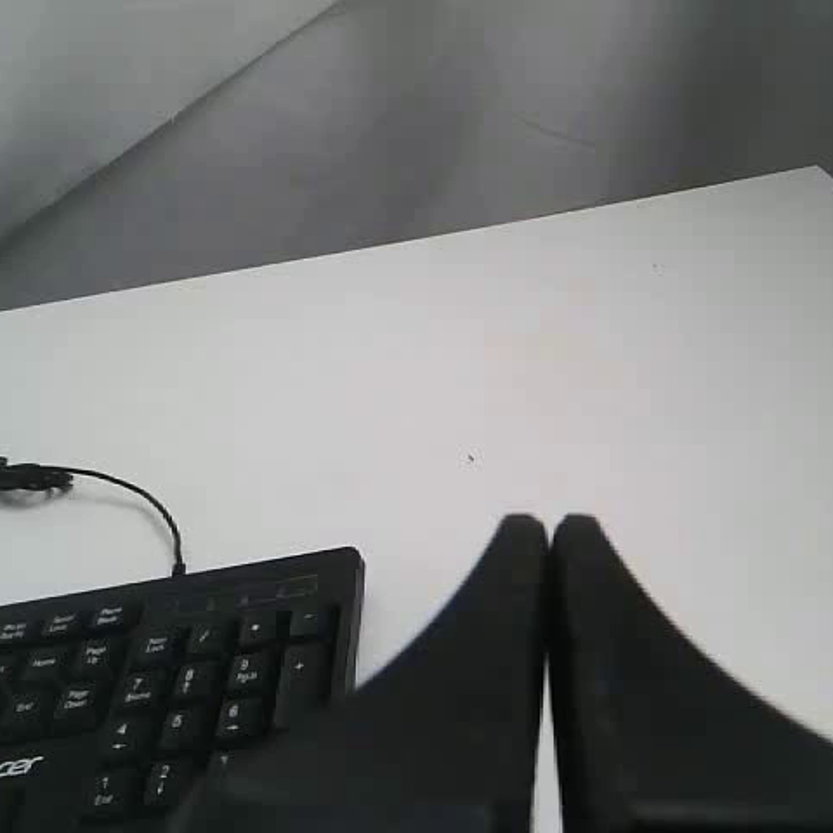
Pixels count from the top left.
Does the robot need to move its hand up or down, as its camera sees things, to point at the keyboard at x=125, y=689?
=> down
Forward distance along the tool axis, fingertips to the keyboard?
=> around 0.153 m
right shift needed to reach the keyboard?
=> no
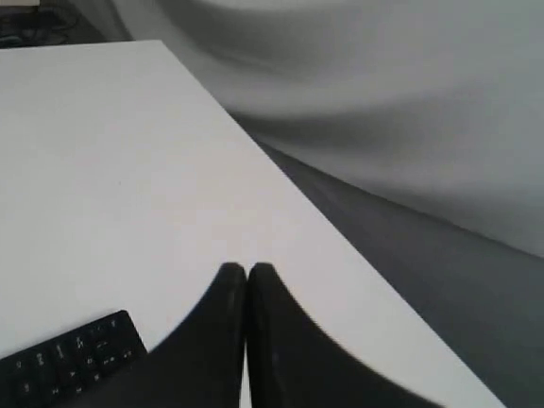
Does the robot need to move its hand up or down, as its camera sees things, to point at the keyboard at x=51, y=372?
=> down
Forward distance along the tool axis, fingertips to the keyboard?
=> around 0.270 m
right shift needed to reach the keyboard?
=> no
